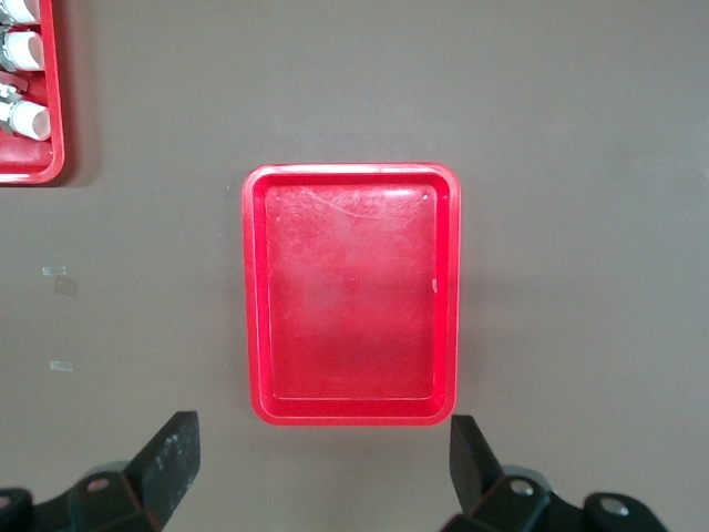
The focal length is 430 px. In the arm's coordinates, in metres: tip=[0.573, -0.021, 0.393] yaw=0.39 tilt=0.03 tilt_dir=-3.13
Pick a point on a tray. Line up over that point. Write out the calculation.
Tray: pixel (349, 294)
Spot straight below the gripper: (355, 282)
Error right in the image ≈ -0.008 m
Error up in the image ≈ -0.016 m
Image right, in the arm's axes = (cos(yaw), sin(yaw)) = (cos(0.39), sin(0.39)) = (0.925, 0.380)
Image up, in the arm's axes = (-sin(yaw), cos(yaw)) = (-0.380, 0.925)
Move = error right · image right + error up · image up = -0.008 · (0.925, 0.380) + (-0.016) · (-0.380, 0.925) = (-0.001, -0.018) m
Target = tip + move = (0.573, -0.021) + (-0.001, -0.018) = (0.572, -0.039) m
Length of the move = √((-0.001)² + (-0.018)²) = 0.018 m
Already lined up (within 0.02 m)? 0.018 < 0.02, so yes
